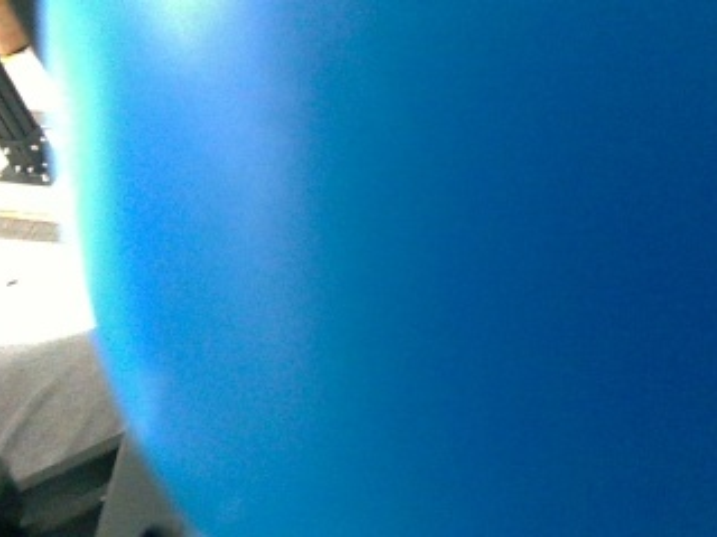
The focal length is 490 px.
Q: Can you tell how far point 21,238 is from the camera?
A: 137.9 cm
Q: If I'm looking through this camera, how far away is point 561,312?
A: 4.3 cm
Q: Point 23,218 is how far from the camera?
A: 143.6 cm
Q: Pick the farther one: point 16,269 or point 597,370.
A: point 16,269
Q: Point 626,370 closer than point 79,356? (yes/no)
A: yes
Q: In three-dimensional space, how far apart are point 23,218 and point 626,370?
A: 170.6 cm
